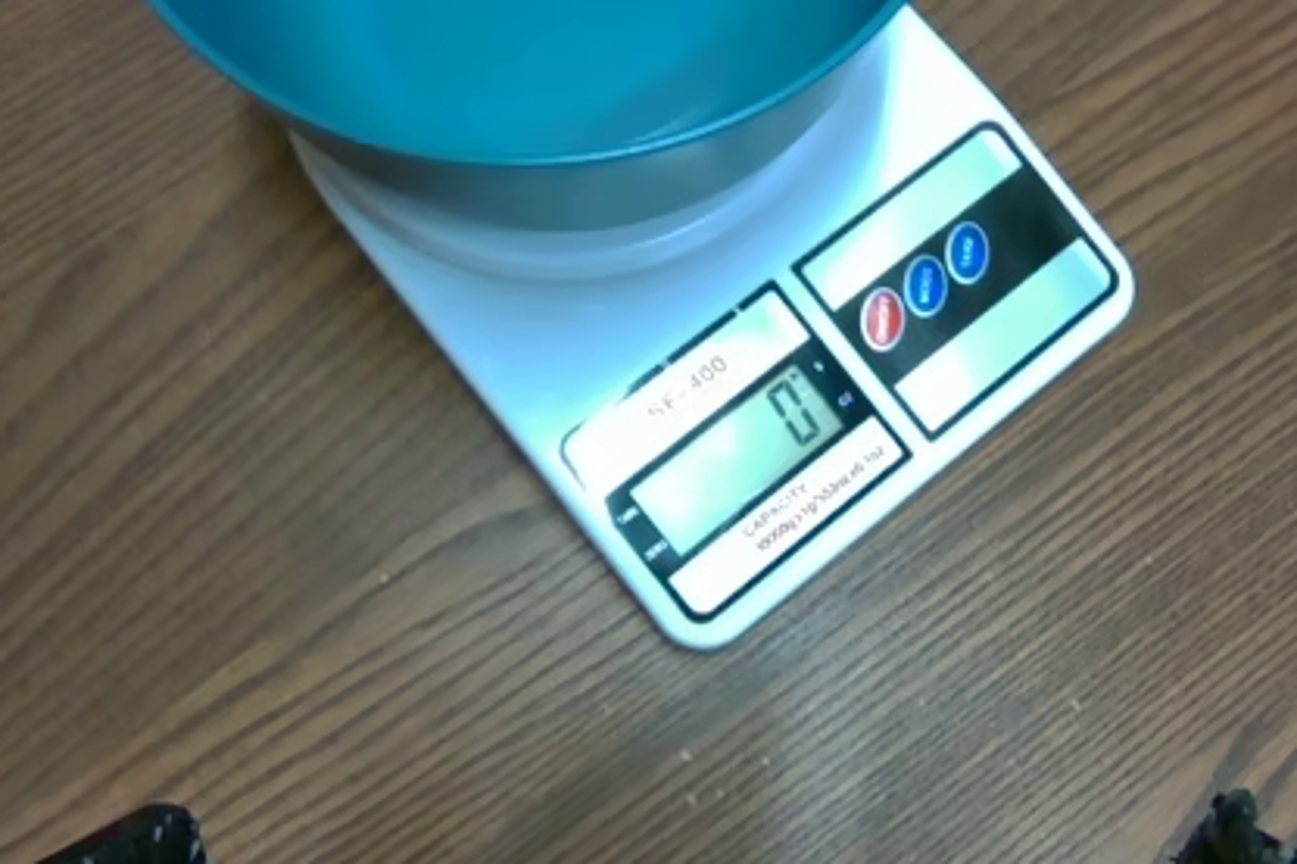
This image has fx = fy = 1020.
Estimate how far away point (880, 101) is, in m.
0.258
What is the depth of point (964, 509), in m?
0.262
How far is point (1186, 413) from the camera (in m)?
0.269
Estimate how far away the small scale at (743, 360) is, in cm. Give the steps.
Physical size: about 15.1 cm
Edge pixels: (493, 410), (952, 50)
Size in the image = sqrt((952 - 493)^2 + (410 - 50)^2) = 583 px
Distance from the camera = focal length * physical size / size in the image = 1020 * 15.1 / 583 = 26.4 cm
